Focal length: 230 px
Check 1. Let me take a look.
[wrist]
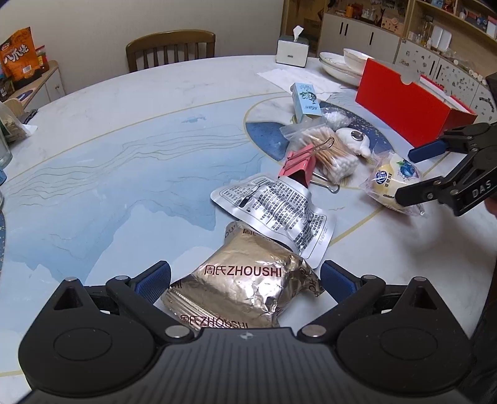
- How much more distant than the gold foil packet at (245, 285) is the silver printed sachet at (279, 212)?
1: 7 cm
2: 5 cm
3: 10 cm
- 1
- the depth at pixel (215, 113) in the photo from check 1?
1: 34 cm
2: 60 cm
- 1
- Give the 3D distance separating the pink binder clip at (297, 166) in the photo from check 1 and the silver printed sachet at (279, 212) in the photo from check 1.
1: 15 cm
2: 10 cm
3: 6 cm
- 3
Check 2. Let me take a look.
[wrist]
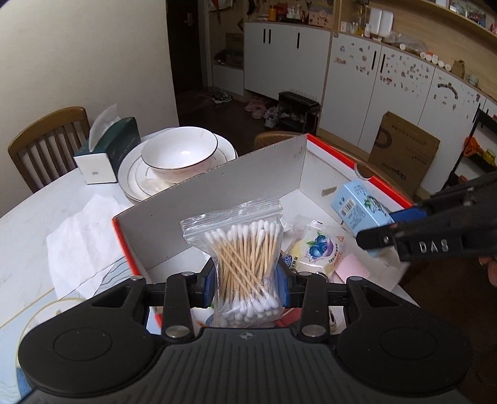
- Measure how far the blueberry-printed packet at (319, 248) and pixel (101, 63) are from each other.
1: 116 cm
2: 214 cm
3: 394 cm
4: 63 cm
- 1
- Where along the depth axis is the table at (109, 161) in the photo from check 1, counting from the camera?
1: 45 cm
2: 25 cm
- 2
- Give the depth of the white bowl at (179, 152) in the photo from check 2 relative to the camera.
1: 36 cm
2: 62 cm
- 1
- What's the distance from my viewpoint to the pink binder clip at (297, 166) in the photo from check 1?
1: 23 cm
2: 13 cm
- 1
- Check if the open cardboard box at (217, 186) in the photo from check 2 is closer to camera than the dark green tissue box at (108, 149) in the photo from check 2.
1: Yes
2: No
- 1
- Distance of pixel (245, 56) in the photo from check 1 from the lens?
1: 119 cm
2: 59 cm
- 2
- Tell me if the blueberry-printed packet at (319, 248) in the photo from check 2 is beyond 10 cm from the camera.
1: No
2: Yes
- 2
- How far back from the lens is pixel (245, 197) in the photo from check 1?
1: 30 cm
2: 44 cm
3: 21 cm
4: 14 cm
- 3
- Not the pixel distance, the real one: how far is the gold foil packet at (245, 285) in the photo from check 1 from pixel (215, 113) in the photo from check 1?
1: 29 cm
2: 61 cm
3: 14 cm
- 1
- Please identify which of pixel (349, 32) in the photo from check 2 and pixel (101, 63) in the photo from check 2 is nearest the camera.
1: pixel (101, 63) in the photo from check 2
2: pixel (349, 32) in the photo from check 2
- 1
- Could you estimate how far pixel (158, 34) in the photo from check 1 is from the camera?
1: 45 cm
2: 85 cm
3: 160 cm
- 2
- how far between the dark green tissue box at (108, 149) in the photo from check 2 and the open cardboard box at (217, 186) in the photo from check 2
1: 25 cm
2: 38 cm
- 1
